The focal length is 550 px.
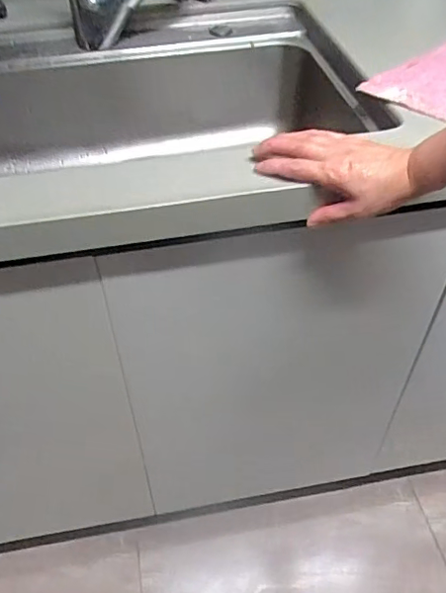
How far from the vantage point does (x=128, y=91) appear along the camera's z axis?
86.9 centimetres

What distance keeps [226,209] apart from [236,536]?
804 mm

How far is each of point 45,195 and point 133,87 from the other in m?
0.434

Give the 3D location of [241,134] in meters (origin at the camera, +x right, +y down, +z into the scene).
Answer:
(0.031, -0.270, 0.921)

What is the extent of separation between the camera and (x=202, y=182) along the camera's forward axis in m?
0.531

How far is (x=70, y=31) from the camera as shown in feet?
2.696

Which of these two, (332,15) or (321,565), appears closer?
(332,15)

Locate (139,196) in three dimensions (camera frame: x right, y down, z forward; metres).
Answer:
(-0.078, -0.094, 0.513)

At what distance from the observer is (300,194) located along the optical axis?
536mm

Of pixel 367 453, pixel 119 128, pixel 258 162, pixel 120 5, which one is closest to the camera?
pixel 258 162

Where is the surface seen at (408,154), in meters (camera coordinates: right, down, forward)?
(0.172, -0.132, 0.518)

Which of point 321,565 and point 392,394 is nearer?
point 392,394

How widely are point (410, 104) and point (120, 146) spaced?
1.516 ft

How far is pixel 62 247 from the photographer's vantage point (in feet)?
1.728

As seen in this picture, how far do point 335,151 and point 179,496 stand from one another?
28.67 inches

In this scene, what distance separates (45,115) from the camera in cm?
86.3

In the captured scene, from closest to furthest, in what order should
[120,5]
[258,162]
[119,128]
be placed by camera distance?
[258,162] < [120,5] < [119,128]

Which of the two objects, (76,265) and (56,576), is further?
(56,576)

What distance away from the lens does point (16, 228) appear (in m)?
0.494

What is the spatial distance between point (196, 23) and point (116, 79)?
0.506ft

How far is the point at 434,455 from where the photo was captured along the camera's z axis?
1085 millimetres

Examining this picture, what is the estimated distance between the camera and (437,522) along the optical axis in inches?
44.31

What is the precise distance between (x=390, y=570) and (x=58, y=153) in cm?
98.1
